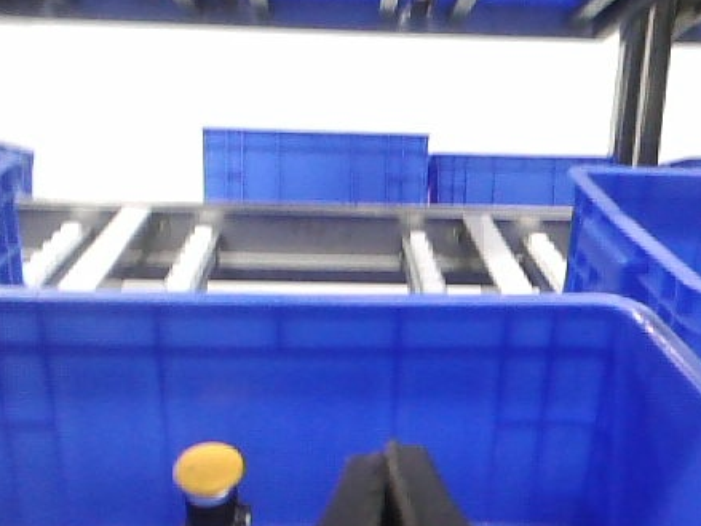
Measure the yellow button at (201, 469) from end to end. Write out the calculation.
True span ≈ 3.6 cm
Opposite edges: (174, 469), (243, 469)
Span in the image = 243 - 174 = 69 px
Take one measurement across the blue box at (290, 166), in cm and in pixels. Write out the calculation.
True span ≈ 32.4 cm
Opposite edges: (206, 165), (425, 168)
Span in the image = √((425 - 206)² + (168 - 165)²) = 219 px
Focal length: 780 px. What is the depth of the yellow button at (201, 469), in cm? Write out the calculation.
Depth = focal length × true span / span in the image = 780 × 3.6 / 69 = 40.7 cm
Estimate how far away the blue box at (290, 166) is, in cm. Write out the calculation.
Depth = focal length × true span / span in the image = 780 × 32.4 / 219 = 115.4 cm
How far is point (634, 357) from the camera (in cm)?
42.3
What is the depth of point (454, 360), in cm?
44.1
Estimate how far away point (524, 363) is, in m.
0.45
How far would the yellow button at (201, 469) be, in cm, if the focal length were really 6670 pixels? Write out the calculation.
Depth = focal length × true span / span in the image = 6670 × 3.6 / 69 = 348.0 cm
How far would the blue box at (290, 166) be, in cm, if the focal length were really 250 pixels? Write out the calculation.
Depth = focal length × true span / span in the image = 250 × 32.4 / 219 = 37.0 cm
